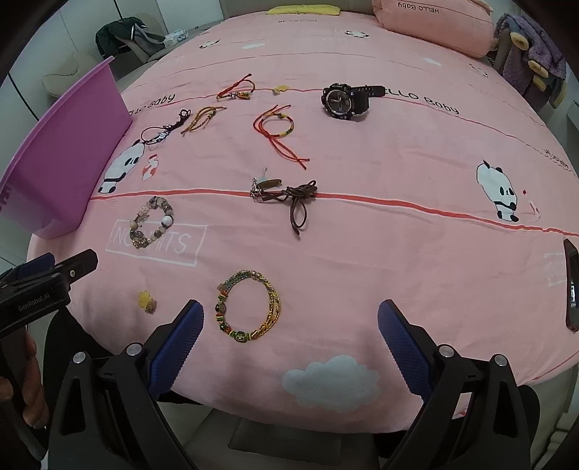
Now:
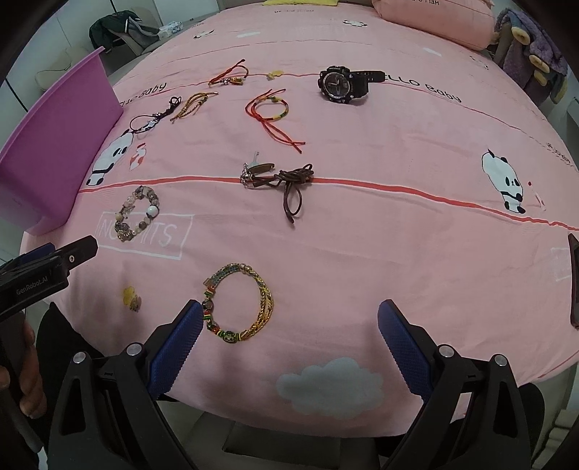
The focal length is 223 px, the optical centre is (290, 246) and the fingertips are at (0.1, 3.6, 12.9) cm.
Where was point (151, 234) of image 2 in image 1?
[166, 242]
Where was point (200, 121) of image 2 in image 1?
[210, 135]
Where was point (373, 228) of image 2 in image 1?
[371, 239]
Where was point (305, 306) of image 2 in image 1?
[310, 308]
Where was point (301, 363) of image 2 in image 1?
[305, 360]
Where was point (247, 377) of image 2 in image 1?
[255, 374]
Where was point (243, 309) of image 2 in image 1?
[253, 311]
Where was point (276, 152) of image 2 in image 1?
[282, 167]
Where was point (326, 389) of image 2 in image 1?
[328, 384]
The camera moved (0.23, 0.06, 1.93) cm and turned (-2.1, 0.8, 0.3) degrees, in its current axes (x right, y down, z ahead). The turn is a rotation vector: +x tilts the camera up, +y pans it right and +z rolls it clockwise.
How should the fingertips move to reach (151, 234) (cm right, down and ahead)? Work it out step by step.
Same point in image 1: (166, 242)
Lens distortion: too large to triangulate
Estimated depth ≈ 18.8 cm
Right of the camera ≈ -13.7 cm
Down from the camera ≈ -1.3 cm
Offset = (right, down, depth) − fingertips = (-13.7, -1.3, 18.8) − (0.1, 3.6, 12.9) = (-13.8, -4.9, 5.9) cm
Would the fingertips close on that exact spot? no
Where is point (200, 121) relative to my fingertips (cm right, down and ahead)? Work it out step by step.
Same point in image 1: (210, 135)
Lens distortion: too large to triangulate
Estimated depth ≈ 24.6 cm
Right of the camera ≈ -12.1 cm
Down from the camera ≈ -16.8 cm
Offset = (right, down, depth) − fingertips = (-12.1, -16.8, 24.6) − (0.1, 3.6, 12.9) = (-12.2, -20.4, 11.7) cm
Would the fingertips close on that exact spot? no
